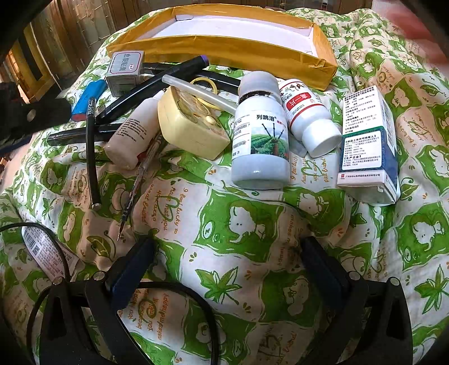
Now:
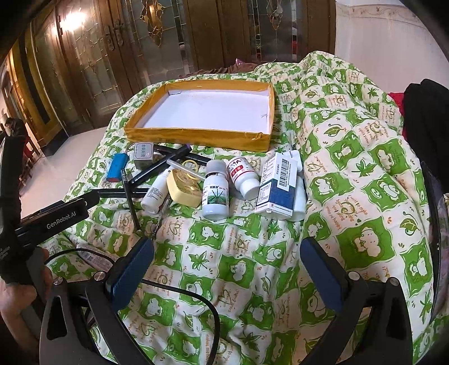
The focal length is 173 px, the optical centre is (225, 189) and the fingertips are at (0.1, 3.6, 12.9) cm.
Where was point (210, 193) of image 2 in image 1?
[259, 130]
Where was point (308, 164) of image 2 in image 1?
[408, 121]
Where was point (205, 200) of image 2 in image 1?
[243, 145]
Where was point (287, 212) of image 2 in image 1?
[394, 194]
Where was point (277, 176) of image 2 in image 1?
[384, 124]
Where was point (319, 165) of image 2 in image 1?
[423, 128]
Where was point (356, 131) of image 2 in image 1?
out of view
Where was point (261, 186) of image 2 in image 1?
[347, 135]
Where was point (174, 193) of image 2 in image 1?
[171, 126]
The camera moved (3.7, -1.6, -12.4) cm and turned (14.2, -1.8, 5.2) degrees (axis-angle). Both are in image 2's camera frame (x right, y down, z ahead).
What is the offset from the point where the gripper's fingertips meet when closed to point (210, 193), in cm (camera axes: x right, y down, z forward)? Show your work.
Match in image 1: (259, 130)
Lens distortion: small
Corrected for the turn = (259, 130) rotated by (-14.2, 1.8, -5.2) degrees = (259, 172)
Shift in x = 259 − 210 = 49 px
Pixels from centre = 259 − 225 = 34 px
Depth = (focal length × move right − pixels from centre × move ahead) ÷ shift = (173 × 3.7 − 34 × (-12.4)) ÷ 49 = (640.1 − (-421.6)) ÷ 49 = 1061.7 ÷ 49 = 21.7 cm
Right of the camera = (x − centre x) × depth ÷ focal length = (210 − 225) × 21.7 ÷ 173 = -1.9 cm
Down from the camera = (y − centre y) × depth ÷ focal length = (193 − 189) × 21.7 ÷ 173 = 0.5 cm
Offset = (right, down, depth) − fingertips = (-1.9, 0.5, 21.7) − (0.1, 3.6, 12.9) = (-2.0, -3.1, 8.8) cm
Would the fingertips close on that exact spot? no
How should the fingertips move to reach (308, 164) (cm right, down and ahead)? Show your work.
Match in image 1: (408, 121)
Lens distortion: too large to triangulate
Estimated depth ≈ 19.8 cm
Right of the camera ≈ 10.4 cm
Down from the camera ≈ -3.2 cm
Offset = (right, down, depth) − fingertips = (10.4, -3.2, 19.8) − (0.1, 3.6, 12.9) = (10.3, -6.8, 6.9) cm
Would the fingertips close on that exact spot? no
